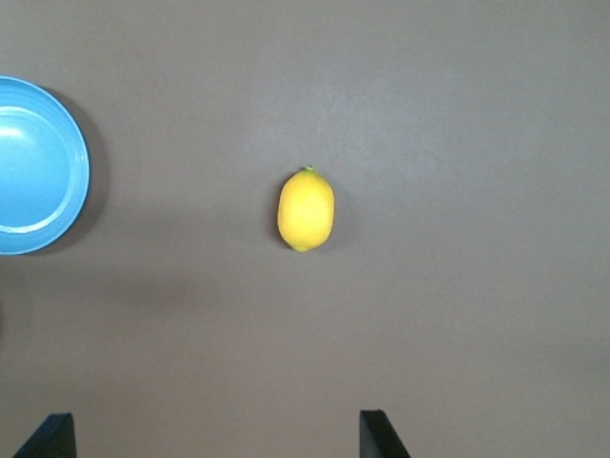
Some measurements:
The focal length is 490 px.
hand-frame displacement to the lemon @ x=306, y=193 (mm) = 72 to the right, 71 up and 347 forward
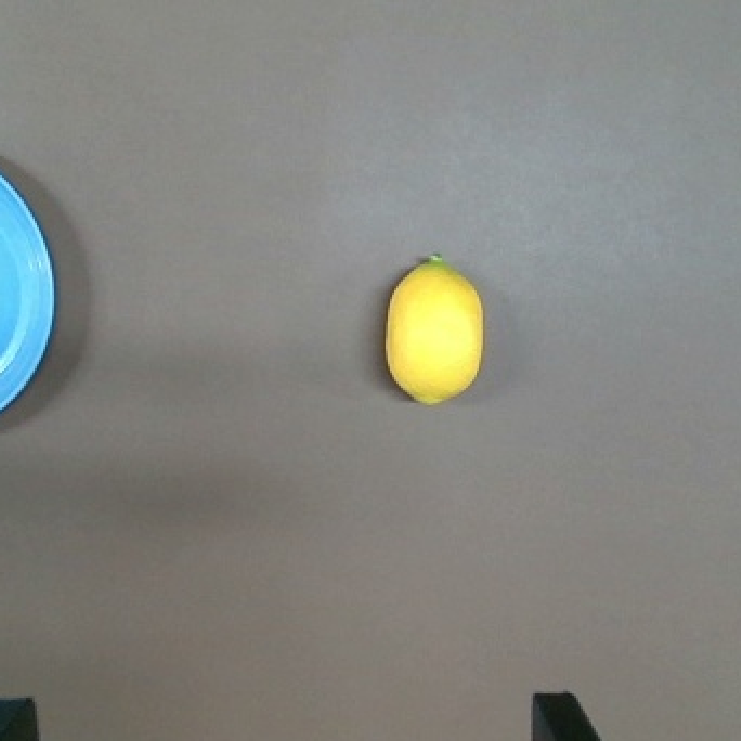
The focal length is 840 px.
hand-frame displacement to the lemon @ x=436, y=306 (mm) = 69 to the right, 77 up and 343 forward
